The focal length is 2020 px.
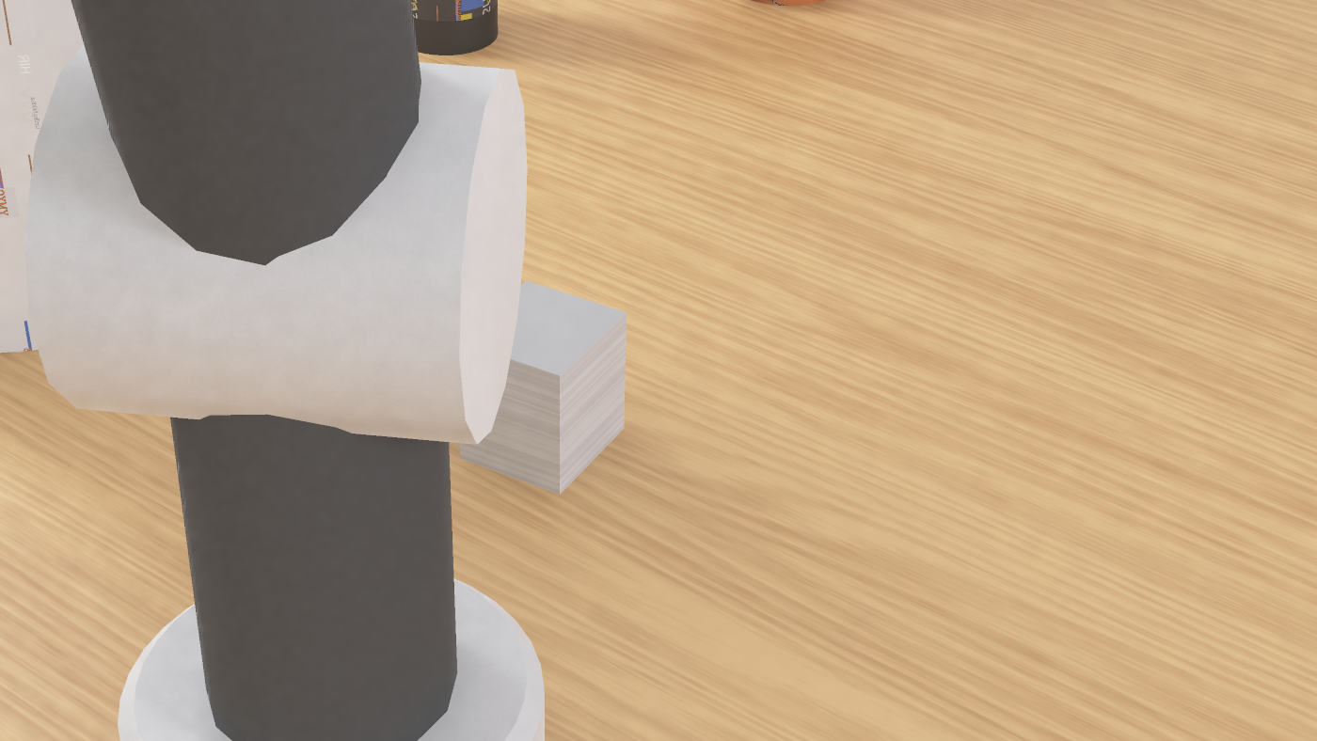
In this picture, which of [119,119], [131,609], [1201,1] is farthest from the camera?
[1201,1]

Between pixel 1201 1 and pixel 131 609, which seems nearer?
pixel 131 609

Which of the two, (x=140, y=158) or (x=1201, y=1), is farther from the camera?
(x=1201, y=1)

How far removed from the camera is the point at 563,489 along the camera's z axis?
0.584m

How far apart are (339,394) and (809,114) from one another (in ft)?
1.443

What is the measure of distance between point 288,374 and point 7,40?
0.253 m

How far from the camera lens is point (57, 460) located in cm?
58.9

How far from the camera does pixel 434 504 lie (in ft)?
1.389

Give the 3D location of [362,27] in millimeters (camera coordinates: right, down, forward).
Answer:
(-49, -57, 335)

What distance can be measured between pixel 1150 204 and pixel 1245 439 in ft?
0.475

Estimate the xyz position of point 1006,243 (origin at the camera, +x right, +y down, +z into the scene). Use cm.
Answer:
(12.2, -4.5, 70.9)

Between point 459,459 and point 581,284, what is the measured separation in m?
0.105

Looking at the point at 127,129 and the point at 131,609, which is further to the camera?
the point at 131,609

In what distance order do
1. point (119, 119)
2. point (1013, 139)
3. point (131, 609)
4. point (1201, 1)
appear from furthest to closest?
point (1201, 1) > point (1013, 139) > point (131, 609) > point (119, 119)

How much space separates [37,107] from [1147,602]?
0.347 m

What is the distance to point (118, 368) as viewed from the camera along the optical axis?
0.378m

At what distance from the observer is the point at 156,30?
12.69 inches

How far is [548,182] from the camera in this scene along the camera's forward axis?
735 mm

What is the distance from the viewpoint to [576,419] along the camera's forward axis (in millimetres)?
578

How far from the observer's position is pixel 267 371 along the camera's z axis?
0.374m

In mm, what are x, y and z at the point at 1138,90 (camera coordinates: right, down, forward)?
(193, -112, 812)

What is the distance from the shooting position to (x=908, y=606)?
1.792 feet

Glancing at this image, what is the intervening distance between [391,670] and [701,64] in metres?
0.437
